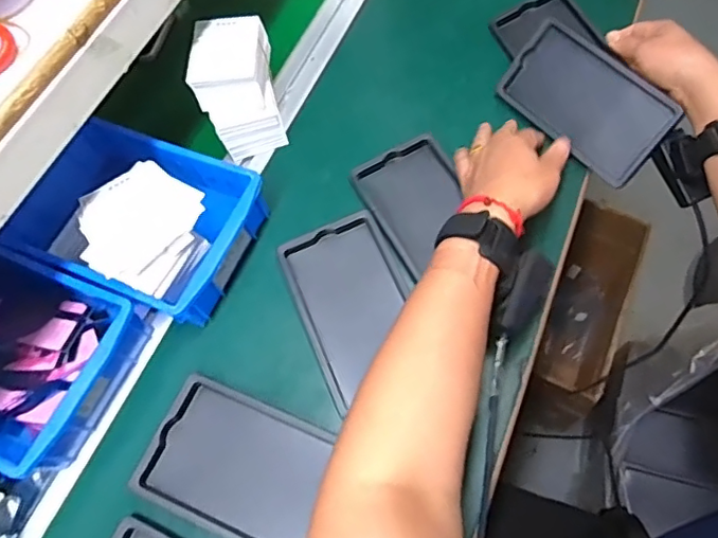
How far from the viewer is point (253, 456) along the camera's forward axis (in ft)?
1.604

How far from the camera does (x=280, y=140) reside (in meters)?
0.579

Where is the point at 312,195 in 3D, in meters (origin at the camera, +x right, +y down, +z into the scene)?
(-0.043, -0.074, 0.582)

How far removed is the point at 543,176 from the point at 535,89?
145 mm

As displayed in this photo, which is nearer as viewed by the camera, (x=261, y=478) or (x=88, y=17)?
(x=88, y=17)

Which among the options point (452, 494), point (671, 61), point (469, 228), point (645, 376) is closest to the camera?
point (452, 494)

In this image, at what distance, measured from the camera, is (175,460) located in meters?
0.490

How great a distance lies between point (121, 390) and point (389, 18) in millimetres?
457

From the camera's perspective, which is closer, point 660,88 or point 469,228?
point 469,228

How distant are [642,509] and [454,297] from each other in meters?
0.527

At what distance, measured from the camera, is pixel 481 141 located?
53.4 cm

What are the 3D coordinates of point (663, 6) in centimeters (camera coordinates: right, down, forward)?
(94.9, -81.3, 166.3)

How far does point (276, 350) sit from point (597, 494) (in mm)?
565

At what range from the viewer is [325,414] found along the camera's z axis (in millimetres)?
487

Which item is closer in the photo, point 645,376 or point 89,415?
point 89,415

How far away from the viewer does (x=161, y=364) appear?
0.530m

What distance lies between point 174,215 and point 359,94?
25.1 cm

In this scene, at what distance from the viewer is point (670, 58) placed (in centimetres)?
48.1

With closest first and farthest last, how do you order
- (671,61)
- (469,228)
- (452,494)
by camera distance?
(452,494) → (469,228) → (671,61)

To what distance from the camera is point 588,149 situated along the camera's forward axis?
1.750 feet

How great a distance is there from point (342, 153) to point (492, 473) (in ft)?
1.075

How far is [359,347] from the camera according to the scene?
0.505 meters

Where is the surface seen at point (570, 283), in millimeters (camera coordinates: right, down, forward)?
(420, 27, 1142)
